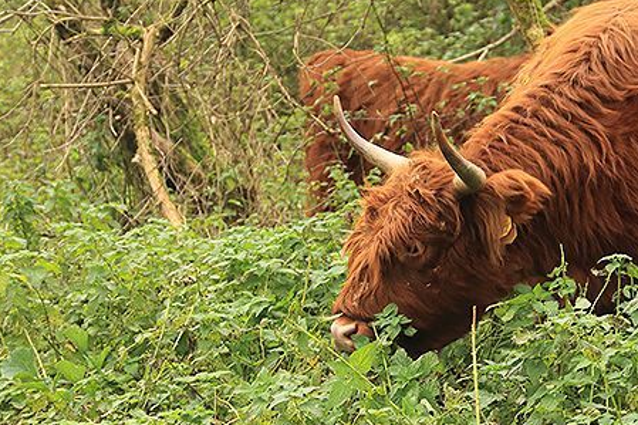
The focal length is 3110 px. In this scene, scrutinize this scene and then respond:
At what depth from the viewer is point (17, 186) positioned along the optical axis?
55.4 feet

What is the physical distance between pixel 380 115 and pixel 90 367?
7.02m

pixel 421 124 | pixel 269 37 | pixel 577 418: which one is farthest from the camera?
pixel 269 37

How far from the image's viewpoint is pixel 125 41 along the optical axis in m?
19.6

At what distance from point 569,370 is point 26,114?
939 cm

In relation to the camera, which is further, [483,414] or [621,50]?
[621,50]

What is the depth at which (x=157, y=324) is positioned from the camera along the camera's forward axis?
14.2 m

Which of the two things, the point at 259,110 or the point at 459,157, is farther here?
the point at 259,110

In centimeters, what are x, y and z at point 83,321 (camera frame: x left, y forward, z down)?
(112, 1482, 52)

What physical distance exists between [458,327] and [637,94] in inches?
61.7

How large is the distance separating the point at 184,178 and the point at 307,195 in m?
0.96

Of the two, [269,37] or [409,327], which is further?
[269,37]

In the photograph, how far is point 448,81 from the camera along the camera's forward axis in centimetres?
2041

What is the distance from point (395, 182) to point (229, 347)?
4.22 feet

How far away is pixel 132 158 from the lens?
20.3 metres

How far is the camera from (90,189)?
20.9 m

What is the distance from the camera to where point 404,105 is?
20.4 m

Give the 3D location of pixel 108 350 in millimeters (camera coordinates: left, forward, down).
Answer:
(945, 14019, 620)

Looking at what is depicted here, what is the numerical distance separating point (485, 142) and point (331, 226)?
1308 mm

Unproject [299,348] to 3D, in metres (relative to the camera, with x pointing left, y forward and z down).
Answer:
(0.09, 13.34, 0.58)

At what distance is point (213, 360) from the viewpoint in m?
13.5

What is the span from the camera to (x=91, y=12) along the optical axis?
21422mm

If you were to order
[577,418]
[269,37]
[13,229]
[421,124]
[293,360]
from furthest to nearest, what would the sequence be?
[269,37] > [421,124] > [13,229] > [293,360] > [577,418]
